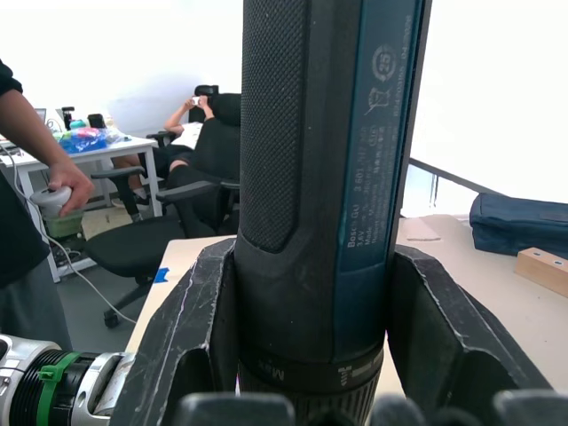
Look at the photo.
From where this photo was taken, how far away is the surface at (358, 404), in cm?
about 8.2 cm

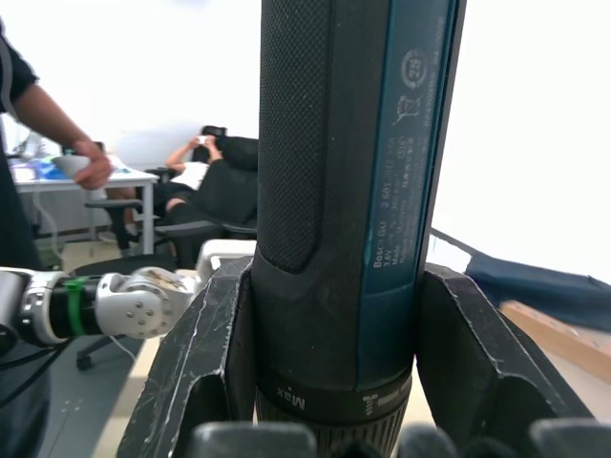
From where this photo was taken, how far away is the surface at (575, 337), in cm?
about 49.0 cm

